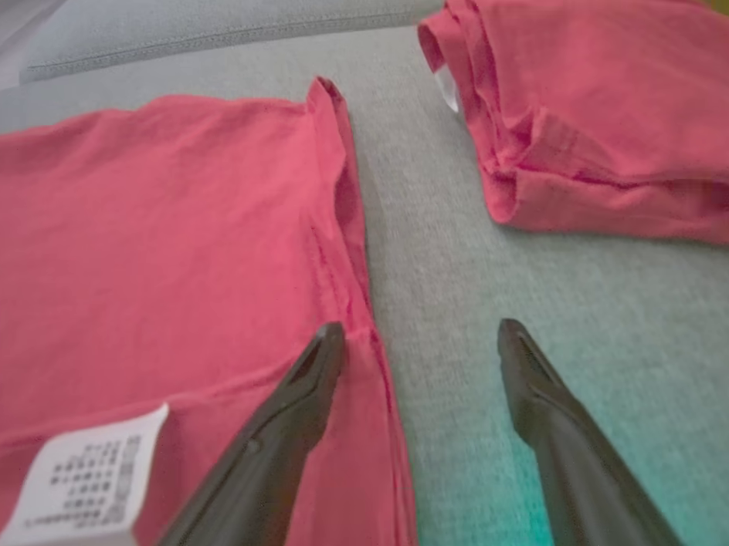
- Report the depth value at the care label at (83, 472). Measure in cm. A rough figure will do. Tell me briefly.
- Seen from the camera, the care label at (83, 472) lies at a depth of 8 centimetres.
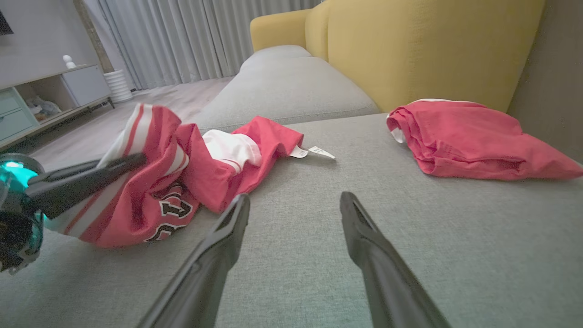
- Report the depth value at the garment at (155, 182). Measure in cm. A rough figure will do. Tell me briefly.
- Seen from the camera, the garment at (155, 182) lies at a depth of 20 centimetres.
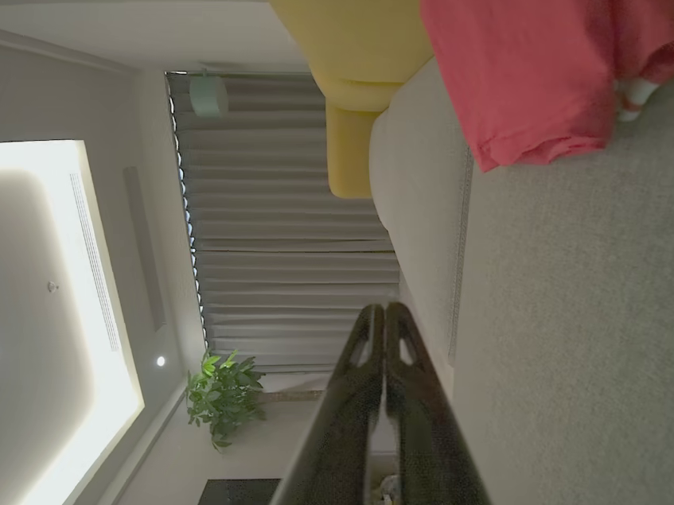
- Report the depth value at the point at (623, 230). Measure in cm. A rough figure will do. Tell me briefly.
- Seen from the camera, the point at (623, 230) lies at a depth of 15 centimetres.
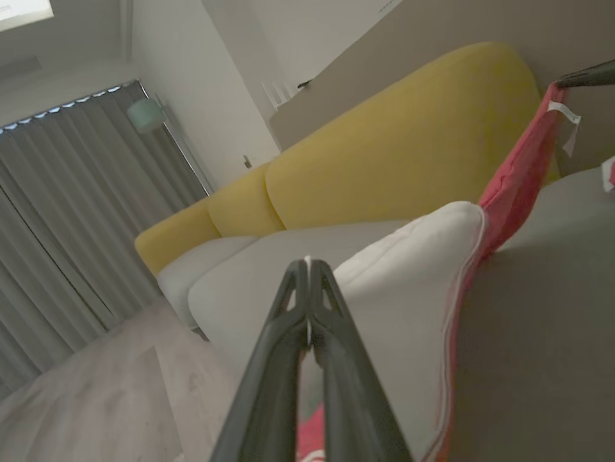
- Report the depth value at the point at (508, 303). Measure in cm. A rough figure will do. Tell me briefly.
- Seen from the camera, the point at (508, 303) lies at a depth of 34 centimetres.
